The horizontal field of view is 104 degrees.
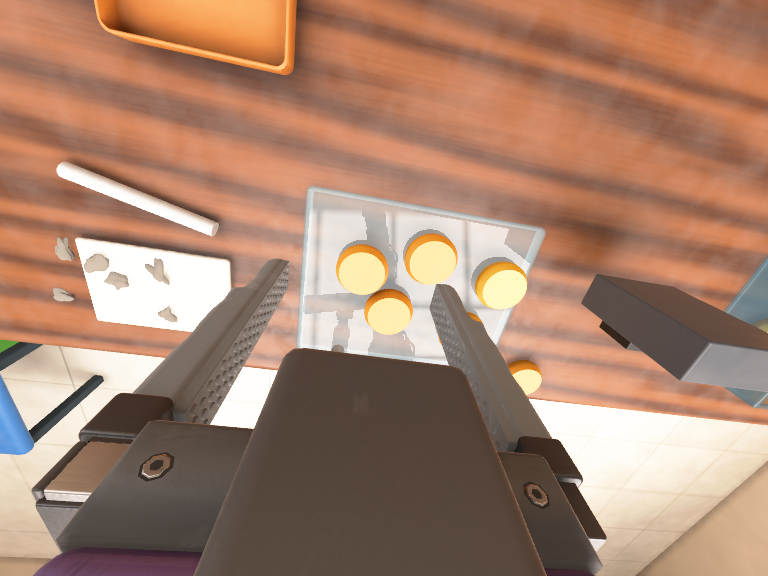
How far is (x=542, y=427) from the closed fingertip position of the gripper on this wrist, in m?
0.11

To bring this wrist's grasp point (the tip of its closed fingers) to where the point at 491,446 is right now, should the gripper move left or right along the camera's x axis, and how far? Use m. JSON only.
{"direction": "right", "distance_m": 0.026}

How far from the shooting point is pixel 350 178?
350mm

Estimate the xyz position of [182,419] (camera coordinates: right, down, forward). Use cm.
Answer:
(-4.8, 3.1, 7.1)

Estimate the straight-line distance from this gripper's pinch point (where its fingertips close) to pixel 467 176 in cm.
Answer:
25.2

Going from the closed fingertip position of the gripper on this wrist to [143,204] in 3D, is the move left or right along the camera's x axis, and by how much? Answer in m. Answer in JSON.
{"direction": "left", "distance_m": 0.260}

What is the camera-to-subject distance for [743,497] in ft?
6.42

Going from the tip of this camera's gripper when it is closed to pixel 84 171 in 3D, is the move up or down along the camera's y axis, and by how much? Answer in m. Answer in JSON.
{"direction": "up", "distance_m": 0.125}

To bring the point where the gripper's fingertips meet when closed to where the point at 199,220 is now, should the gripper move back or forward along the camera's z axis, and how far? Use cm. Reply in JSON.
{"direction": "forward", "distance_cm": 18.2}

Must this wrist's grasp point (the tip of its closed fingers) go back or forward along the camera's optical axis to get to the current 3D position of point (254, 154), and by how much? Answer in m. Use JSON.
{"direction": "forward", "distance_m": 0.167}

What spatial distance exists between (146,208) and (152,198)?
1.3 cm

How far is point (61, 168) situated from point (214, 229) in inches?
6.16

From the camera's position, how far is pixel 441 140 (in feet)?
1.10

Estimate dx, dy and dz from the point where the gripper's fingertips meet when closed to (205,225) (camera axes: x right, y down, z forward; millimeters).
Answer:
(-198, -72, 183)

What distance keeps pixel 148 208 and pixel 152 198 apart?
1.2 centimetres

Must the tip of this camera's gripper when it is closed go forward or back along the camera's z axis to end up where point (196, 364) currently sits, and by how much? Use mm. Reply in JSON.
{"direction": "back", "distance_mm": 86}

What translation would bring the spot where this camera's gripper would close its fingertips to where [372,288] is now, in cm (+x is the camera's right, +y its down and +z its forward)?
(-0.2, 0.2, 20.4)

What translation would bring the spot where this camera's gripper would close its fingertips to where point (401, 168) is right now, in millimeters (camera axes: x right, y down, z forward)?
(32, -137, 179)

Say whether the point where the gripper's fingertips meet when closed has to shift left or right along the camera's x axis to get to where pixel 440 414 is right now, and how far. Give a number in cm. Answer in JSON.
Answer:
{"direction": "right", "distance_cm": 2.0}

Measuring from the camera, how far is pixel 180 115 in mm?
316
